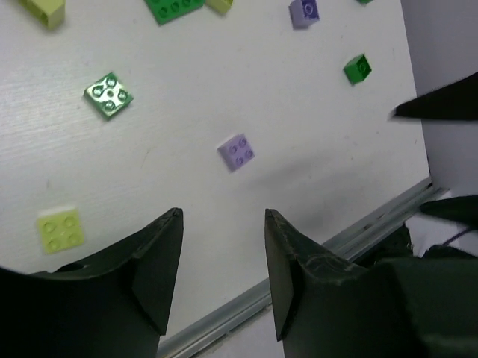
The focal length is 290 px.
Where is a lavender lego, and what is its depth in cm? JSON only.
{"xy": [237, 152], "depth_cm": 35.0}
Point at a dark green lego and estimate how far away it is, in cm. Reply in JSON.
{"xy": [109, 95], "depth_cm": 27.8}
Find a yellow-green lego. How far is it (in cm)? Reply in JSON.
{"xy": [61, 230], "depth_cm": 25.9}
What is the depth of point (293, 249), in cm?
9.1
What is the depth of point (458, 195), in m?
0.64
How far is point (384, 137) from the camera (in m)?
0.53
